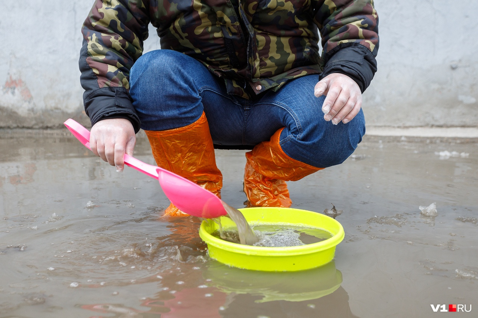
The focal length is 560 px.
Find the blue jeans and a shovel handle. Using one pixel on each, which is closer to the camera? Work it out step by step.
Blue jeans: at (238, 116), depth ≈ 135.0 cm
Shovel handle: at (126, 157), depth ≈ 106.5 cm
Depths: 106.5 < 135.0
Closer: shovel handle
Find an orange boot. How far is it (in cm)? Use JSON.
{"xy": [187, 156], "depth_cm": 131.0}
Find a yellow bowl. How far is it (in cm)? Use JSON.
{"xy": [275, 254], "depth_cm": 95.7}
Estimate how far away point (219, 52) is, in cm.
130.2
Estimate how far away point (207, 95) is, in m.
1.304
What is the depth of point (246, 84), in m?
1.329
